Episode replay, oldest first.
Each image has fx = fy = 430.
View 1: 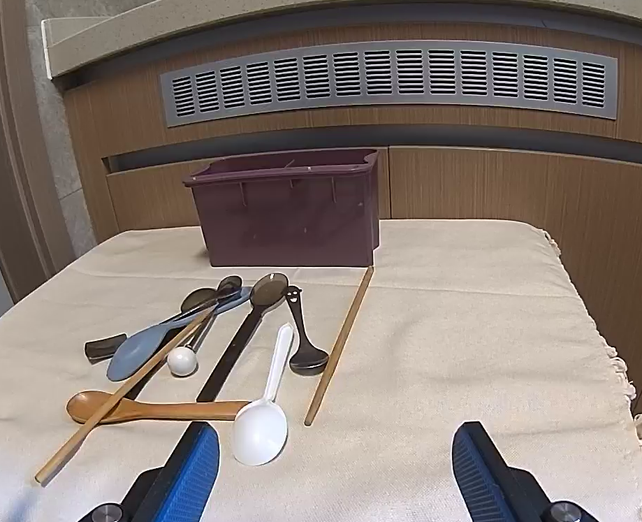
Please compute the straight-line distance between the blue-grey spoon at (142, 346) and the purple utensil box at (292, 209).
0.187 m

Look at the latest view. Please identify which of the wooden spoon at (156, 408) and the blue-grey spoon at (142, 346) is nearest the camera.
The wooden spoon

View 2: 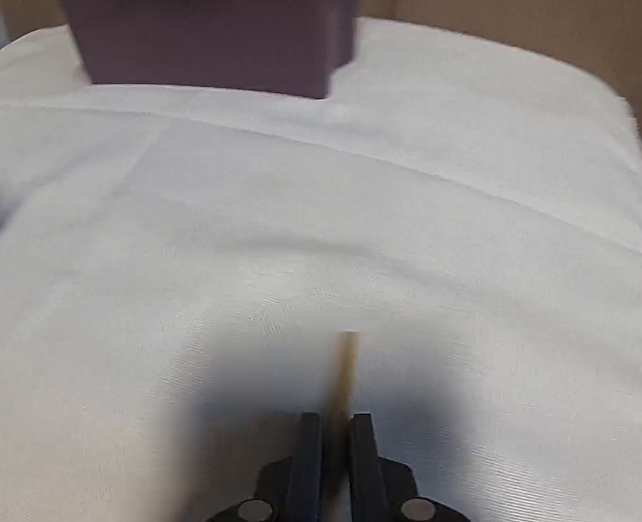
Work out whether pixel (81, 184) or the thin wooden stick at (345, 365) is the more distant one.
Pixel (81, 184)

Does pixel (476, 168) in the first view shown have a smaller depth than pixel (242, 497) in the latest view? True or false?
False

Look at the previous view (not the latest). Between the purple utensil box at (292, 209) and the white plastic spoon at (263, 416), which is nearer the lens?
The white plastic spoon

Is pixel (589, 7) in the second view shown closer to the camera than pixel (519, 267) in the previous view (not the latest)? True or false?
True

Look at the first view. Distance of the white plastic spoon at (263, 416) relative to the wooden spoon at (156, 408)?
0.079 m

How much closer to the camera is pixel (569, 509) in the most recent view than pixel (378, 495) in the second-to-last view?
0.089 m

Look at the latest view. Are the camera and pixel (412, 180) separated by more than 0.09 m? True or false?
True

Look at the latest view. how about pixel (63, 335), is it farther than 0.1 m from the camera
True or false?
True

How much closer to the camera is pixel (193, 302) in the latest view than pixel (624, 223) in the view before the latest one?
0.312 m

